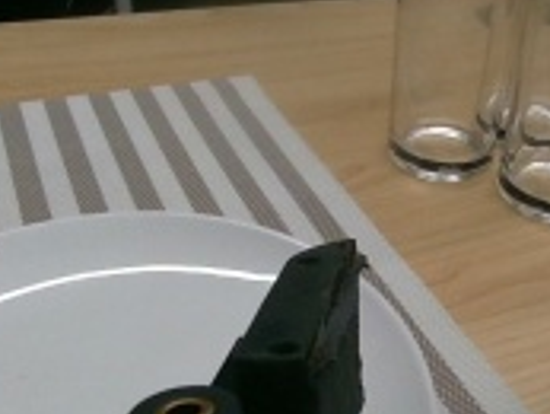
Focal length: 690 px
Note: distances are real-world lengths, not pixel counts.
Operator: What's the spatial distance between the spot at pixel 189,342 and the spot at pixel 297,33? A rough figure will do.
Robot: It's about 31 centimetres.
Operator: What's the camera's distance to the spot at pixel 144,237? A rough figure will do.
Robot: 28 centimetres or so.
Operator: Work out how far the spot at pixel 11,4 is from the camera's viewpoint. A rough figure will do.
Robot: It's about 166 centimetres away.
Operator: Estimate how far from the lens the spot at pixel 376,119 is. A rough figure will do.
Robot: Close to 40 centimetres.
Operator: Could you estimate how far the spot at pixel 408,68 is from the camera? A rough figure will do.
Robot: I'd estimate 33 centimetres.
